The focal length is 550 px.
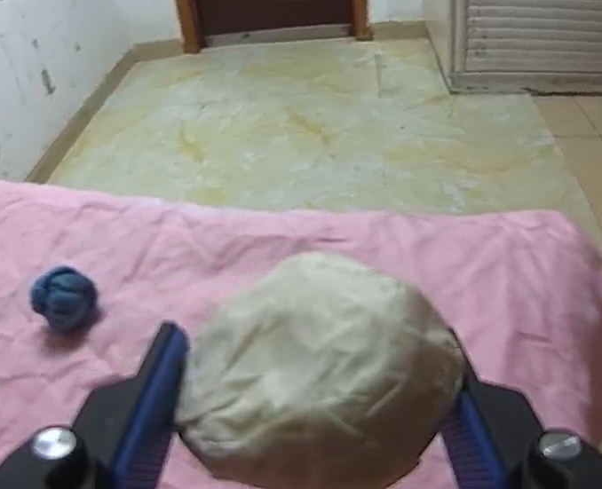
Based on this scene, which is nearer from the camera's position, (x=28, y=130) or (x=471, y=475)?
(x=471, y=475)

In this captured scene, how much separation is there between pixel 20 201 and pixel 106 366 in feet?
0.607

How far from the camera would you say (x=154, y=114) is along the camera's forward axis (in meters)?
2.082

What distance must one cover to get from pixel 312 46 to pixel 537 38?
1047 millimetres

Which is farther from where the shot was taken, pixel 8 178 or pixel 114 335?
pixel 8 178

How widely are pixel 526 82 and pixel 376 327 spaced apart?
6.777 feet

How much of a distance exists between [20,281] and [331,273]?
272 mm

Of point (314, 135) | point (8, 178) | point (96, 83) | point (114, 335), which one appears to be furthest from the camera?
point (96, 83)

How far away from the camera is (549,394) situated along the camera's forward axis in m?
0.208

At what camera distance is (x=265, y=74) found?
2221mm

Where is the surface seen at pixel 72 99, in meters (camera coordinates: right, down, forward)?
(-0.917, -0.568, 2.000)

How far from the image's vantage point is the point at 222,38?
2.523 meters

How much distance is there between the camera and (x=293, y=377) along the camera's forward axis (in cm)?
9.2

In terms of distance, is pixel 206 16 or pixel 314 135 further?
pixel 206 16

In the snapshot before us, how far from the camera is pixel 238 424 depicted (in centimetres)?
9.1

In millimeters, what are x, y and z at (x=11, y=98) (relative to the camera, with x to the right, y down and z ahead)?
(-961, -470, 1588)

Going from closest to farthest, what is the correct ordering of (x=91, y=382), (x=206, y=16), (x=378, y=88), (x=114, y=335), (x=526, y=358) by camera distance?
(x=526, y=358) → (x=91, y=382) → (x=114, y=335) → (x=378, y=88) → (x=206, y=16)

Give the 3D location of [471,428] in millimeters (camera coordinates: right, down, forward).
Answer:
(29, 31, 86)

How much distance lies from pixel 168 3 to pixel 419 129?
1.413 meters

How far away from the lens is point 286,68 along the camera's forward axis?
7.374 ft

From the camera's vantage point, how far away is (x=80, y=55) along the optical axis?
2038 mm

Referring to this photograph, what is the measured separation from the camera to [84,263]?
315mm

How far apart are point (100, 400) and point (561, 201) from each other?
1.563m
